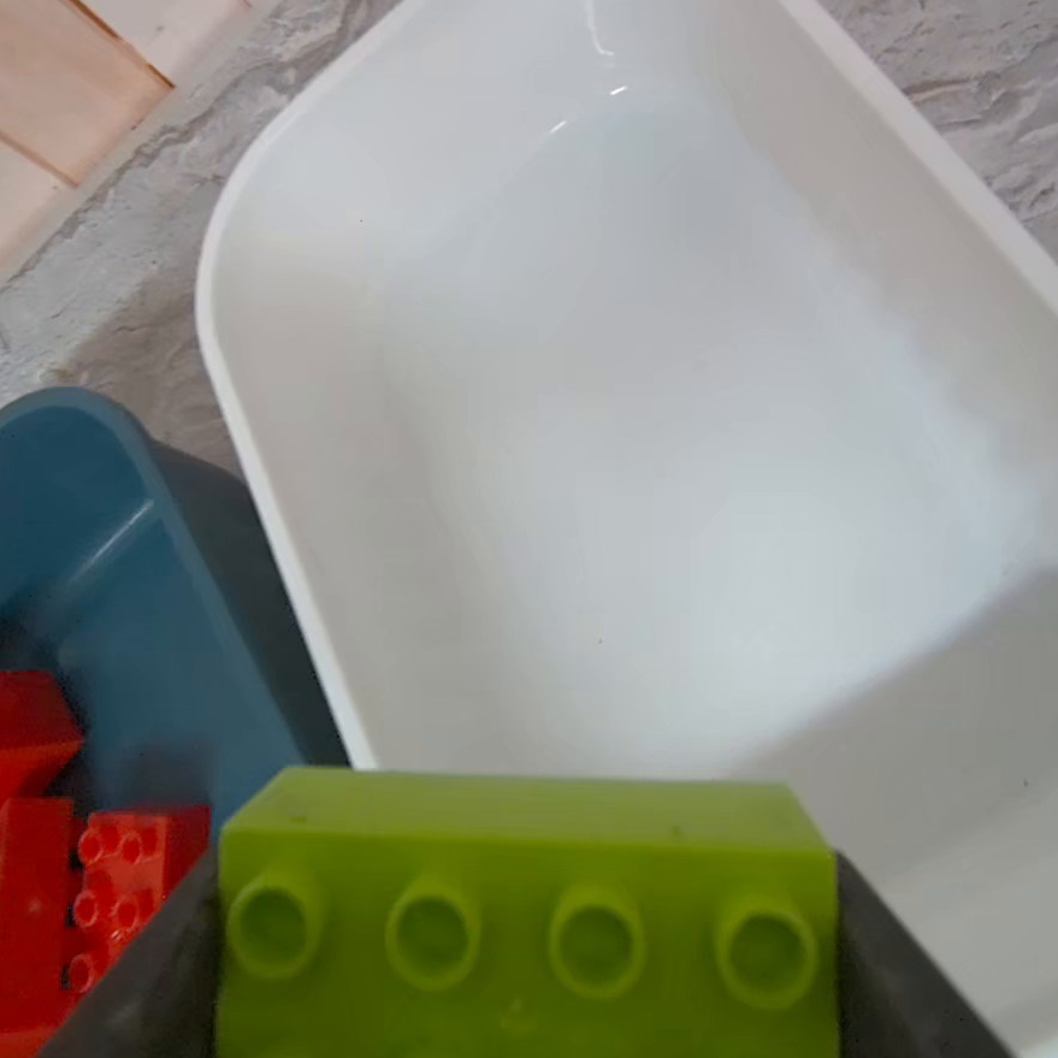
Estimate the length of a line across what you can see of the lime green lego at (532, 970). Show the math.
True size: about 5.8 cm
Edge pixels: (222, 970), (837, 970)
Size in pixels = 837 - 222 = 615 px
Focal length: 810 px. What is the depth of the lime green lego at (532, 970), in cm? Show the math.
Distance from the camera = focal length * true size / size in pixels = 810 * 5.8 / 615 = 7.6 cm
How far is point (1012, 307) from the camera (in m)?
0.150
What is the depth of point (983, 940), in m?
0.154
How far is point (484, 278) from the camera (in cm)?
25.7
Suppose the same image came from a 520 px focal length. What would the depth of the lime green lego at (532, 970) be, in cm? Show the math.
Distance from the camera = focal length * true size / size in pixels = 520 * 5.8 / 615 = 4.9 cm
